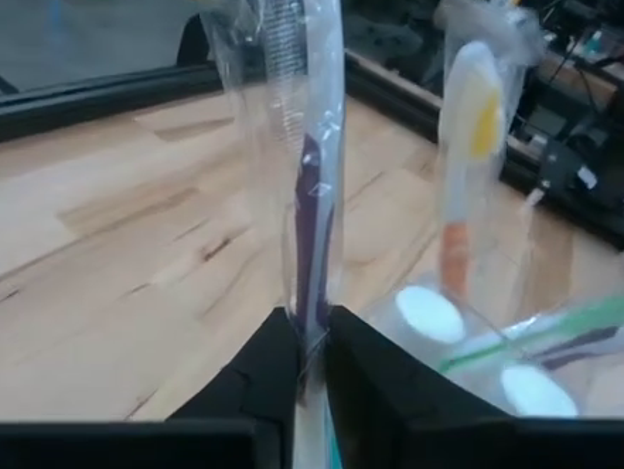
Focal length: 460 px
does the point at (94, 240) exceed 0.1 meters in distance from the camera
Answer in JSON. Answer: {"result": true}
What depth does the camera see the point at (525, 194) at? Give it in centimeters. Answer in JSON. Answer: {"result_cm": 52.6}
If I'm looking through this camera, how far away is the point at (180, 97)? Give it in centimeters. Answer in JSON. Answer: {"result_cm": 40.7}
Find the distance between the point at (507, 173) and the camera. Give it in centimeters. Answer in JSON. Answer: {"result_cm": 53.0}
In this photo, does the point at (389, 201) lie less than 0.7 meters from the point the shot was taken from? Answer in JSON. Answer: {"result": true}
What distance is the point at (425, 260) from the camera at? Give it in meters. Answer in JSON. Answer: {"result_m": 0.350}
